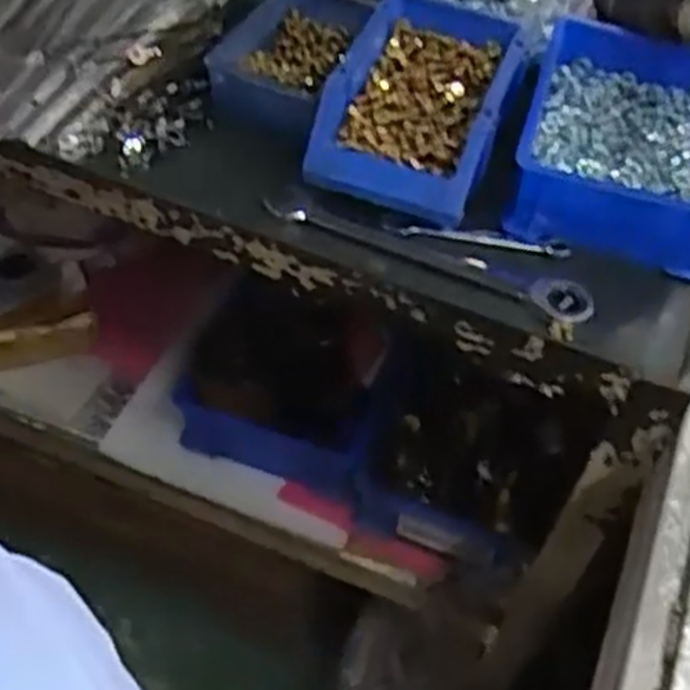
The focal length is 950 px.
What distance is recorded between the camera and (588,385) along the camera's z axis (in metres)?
0.610

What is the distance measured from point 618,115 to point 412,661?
692mm

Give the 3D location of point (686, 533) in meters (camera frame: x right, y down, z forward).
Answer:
(0.195, 0.107, 0.540)

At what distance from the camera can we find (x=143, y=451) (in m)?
1.010

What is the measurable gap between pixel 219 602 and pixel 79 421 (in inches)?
16.53

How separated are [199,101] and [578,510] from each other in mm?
411

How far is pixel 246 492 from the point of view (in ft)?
3.255

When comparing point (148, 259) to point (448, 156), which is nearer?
point (448, 156)

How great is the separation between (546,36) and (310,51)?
188 millimetres

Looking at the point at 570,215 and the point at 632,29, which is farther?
the point at 632,29

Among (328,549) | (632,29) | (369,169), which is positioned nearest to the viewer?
(369,169)

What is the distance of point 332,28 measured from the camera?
2.505ft

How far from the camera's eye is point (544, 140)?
67.9 centimetres

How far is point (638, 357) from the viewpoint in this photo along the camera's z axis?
1.959ft

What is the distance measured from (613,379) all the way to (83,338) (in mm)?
668

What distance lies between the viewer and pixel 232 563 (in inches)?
50.47

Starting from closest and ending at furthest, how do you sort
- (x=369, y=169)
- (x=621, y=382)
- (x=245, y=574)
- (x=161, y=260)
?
1. (x=621, y=382)
2. (x=369, y=169)
3. (x=161, y=260)
4. (x=245, y=574)

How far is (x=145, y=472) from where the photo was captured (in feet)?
3.303

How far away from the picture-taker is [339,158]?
0.650 metres

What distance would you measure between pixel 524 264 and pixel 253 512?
0.451m

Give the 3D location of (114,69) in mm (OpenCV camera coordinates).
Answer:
(-175, -208, 721)

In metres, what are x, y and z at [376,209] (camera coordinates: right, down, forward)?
(0.022, -0.094, 0.656)

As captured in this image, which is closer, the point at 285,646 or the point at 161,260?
the point at 161,260
